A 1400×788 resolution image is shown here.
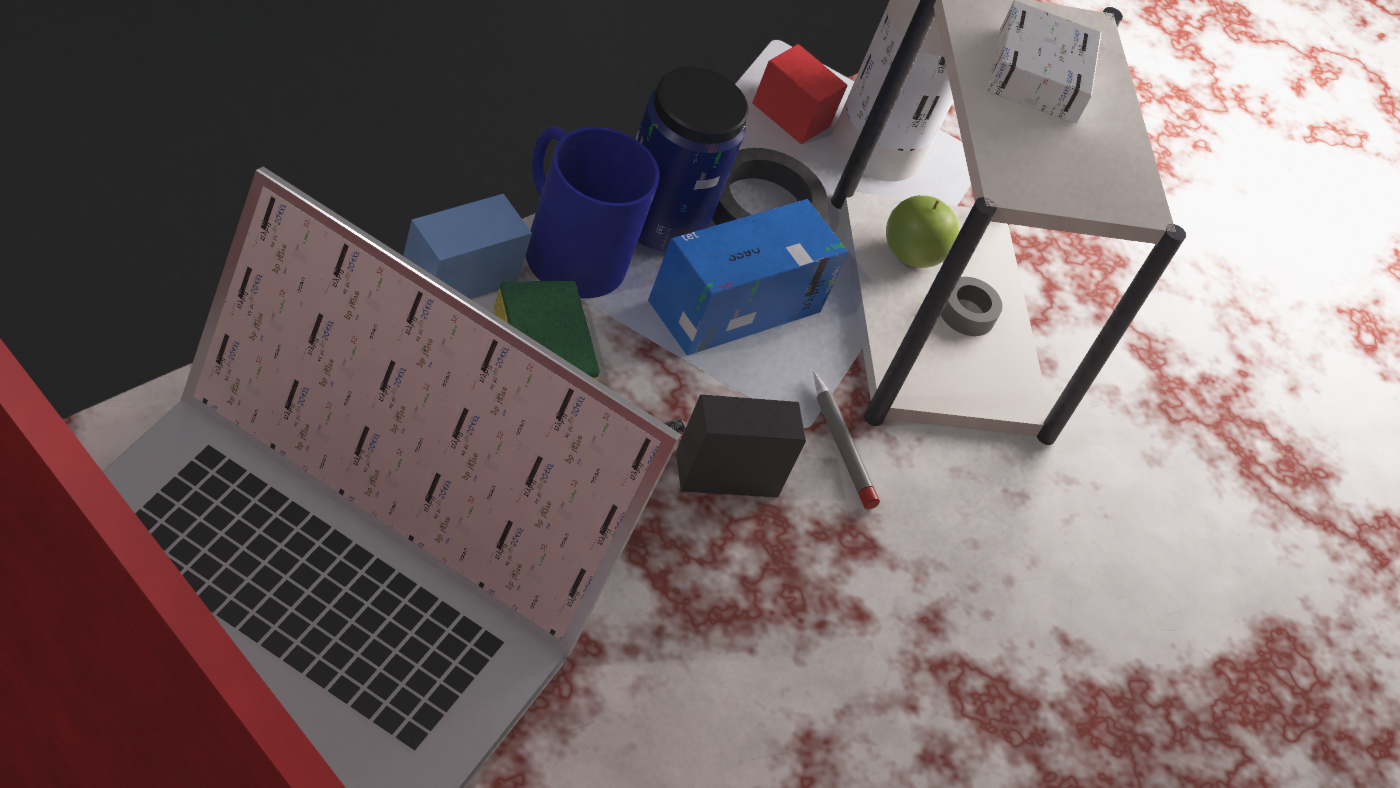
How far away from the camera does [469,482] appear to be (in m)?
1.501

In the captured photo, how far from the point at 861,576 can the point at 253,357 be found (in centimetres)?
49.3

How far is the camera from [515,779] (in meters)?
1.471

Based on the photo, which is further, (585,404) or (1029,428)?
(1029,428)

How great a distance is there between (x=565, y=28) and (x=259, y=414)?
5.605 ft

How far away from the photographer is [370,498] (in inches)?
60.81

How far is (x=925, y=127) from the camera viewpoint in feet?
6.260

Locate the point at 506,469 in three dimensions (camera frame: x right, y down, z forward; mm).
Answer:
(-134, 52, 1482)

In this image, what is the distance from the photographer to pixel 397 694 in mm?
1473

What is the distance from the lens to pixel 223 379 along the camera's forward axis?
5.103 ft

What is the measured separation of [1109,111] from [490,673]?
2.149 ft

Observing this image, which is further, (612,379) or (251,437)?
(612,379)

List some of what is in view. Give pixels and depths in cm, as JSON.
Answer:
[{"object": "box", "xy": [740, 446], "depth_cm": 162.8}, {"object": "mug", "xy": [582, 222], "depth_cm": 169.8}]

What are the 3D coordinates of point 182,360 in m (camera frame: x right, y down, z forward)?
(-0.630, -0.041, 2.601)

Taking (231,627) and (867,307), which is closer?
(231,627)

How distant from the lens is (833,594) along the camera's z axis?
1.643m

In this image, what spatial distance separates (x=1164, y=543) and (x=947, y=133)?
47.2cm

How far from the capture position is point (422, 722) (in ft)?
4.804
